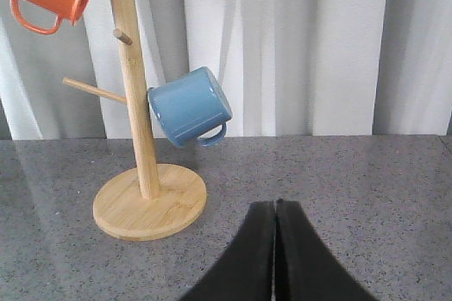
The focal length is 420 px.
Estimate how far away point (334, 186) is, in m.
0.563
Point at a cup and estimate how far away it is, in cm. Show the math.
Location: (191, 105)
Endpoints: (160, 125), (225, 98)
Size in the image = sqrt((225 - 160)^2 + (125 - 98)^2) = 70 px
Actual size ≈ 7.5 cm
Depth = focal length * actual size / size in the image = 420 * 7.5 / 70 = 45.0 cm
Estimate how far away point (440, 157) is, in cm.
62.7
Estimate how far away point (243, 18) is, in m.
0.564
